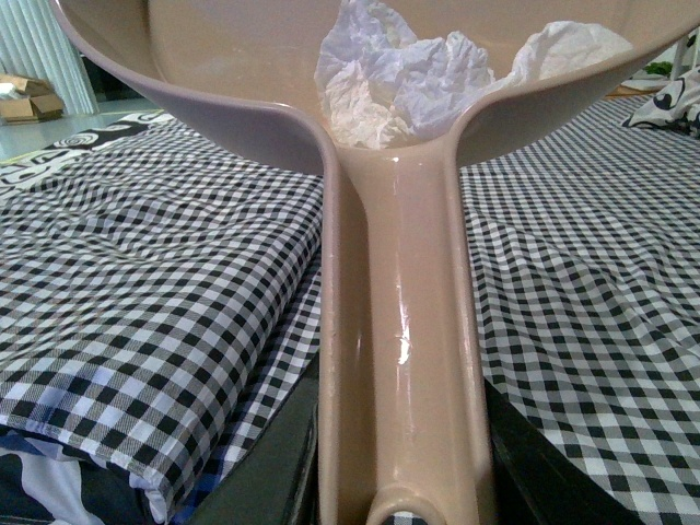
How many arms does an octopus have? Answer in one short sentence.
An octopus has eight arms.
distance from camera to the checked sheet at 164,284? Tell me briefly.
About 15.3 in.
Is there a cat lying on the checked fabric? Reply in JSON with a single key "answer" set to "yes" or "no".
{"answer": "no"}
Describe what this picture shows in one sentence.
A shiny pinkish-beige dustpan holding crumpled white paper or tissue is seen up close in front of black-and-white checked fabric.
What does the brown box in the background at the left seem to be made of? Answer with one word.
Cardboard
Does the pink dustpan at 399,295 sit beyond the 2 in mark from the camera?
Yes
